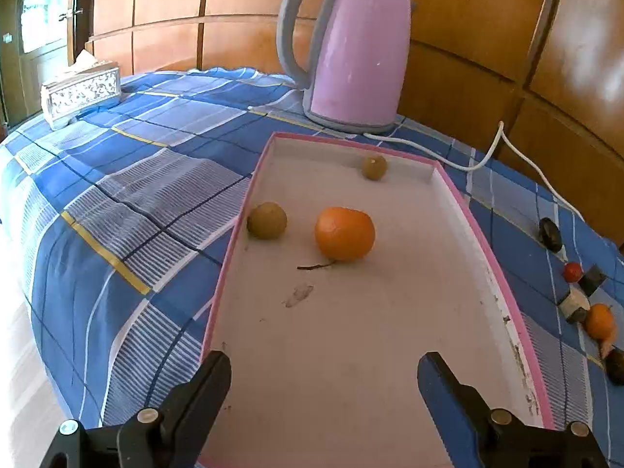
Which is closest to the camera between the pink kettle and the round orange citrus fruit at (343, 232)?
round orange citrus fruit
The round orange citrus fruit at (343, 232) width (cm)? Roughly is fine.
4
What's the range from the camera to the dull green-brown round fruit at (267, 221) (cm)? Roughly is fine.
21
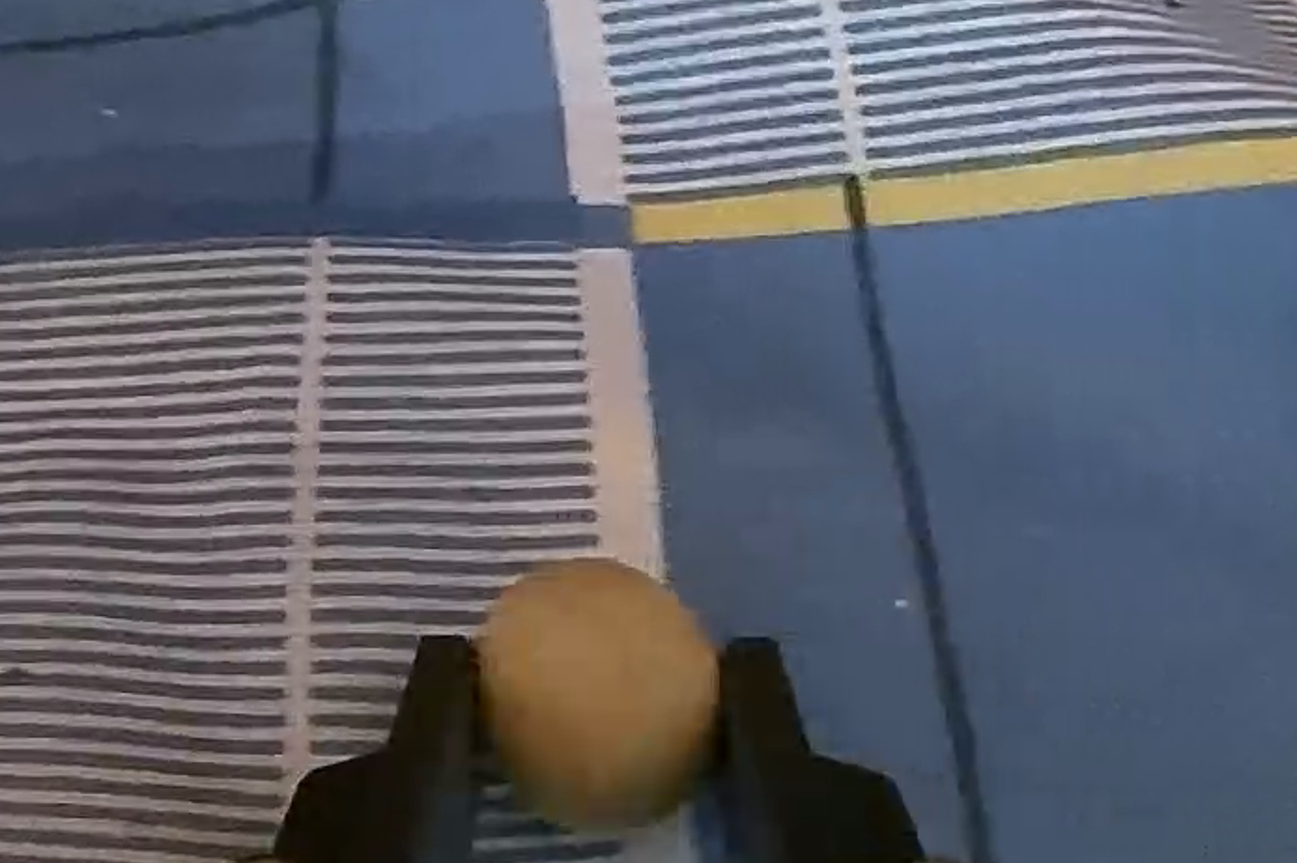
Which is closest to the camera between the tan ball and the blue checked cloth?
tan ball
The tan ball width (cm)? Roughly is fine.
2
